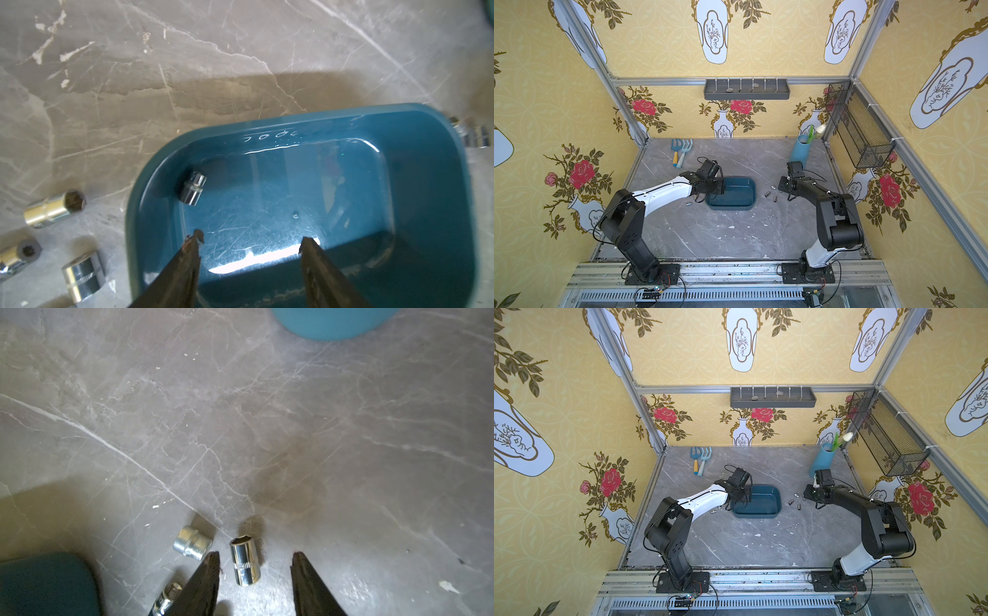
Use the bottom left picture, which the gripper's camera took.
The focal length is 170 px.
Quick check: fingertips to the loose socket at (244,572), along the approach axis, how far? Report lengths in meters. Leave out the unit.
0.011

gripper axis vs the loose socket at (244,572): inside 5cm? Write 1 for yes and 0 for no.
1

